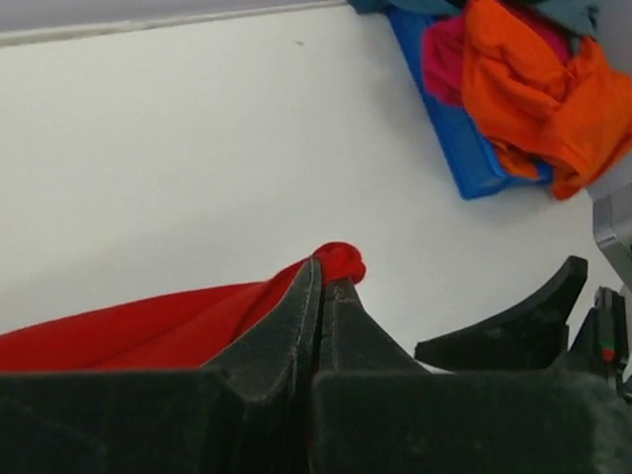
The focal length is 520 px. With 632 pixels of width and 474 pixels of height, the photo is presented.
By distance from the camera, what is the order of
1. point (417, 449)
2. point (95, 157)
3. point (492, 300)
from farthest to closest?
point (492, 300), point (95, 157), point (417, 449)

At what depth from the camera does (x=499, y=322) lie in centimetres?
30.9

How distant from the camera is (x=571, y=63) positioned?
56.4cm

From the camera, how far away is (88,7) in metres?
0.57

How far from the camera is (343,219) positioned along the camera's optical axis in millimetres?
602

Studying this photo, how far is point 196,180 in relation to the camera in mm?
566

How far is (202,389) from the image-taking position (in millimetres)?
41

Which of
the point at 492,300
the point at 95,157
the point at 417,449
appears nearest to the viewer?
the point at 417,449

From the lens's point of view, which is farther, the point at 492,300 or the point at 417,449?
the point at 492,300

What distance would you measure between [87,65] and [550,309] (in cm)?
52.7

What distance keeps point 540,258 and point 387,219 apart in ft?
0.73

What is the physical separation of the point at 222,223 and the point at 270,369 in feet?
1.60

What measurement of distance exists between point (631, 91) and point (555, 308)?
0.39 meters

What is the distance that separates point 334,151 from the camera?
629mm

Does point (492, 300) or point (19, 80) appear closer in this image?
point (19, 80)

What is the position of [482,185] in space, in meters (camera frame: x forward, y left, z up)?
(0.622, -0.203, 0.063)

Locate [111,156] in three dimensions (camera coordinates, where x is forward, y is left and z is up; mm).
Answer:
(548, 211, 83)

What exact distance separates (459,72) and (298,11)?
248mm

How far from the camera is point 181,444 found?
0.04m

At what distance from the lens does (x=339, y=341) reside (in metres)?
0.09

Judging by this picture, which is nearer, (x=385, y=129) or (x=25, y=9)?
(x=25, y=9)

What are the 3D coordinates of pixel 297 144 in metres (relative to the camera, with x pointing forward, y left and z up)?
(0.617, 0.022, 0.110)

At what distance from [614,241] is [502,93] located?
0.38 m
